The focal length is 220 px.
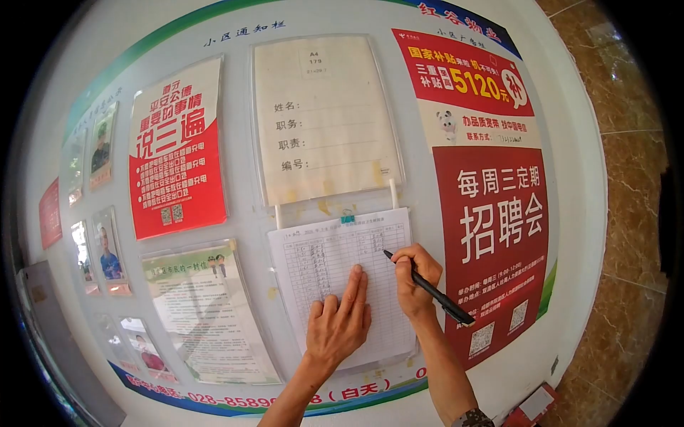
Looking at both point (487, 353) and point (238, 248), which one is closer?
point (238, 248)

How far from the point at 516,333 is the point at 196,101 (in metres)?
0.93

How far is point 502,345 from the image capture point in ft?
1.33

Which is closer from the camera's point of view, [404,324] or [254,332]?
[254,332]

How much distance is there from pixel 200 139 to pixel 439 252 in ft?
1.44

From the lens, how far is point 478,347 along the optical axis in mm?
389

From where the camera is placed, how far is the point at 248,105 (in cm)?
28.1

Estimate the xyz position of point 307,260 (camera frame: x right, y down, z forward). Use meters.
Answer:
(-0.049, 0.056, 0.313)

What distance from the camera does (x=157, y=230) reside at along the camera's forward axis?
26.9cm

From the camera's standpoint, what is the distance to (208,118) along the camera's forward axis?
0.876ft

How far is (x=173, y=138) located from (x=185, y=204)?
11.5cm

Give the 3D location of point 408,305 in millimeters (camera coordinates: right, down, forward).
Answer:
(97, 120, 287)

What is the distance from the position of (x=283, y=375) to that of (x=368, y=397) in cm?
19.7

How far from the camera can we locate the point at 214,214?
0.29 meters

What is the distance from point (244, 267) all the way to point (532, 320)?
0.78 m

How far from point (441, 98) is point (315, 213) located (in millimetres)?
311

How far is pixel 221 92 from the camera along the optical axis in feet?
0.89

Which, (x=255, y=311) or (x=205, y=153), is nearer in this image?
(x=205, y=153)

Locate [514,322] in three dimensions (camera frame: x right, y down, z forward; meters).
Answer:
(0.469, 0.274, 0.403)

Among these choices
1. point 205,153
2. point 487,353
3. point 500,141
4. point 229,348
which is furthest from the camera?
point 487,353

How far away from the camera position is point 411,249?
287 mm

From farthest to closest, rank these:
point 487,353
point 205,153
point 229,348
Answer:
1. point 487,353
2. point 229,348
3. point 205,153

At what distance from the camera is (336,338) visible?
0.29m
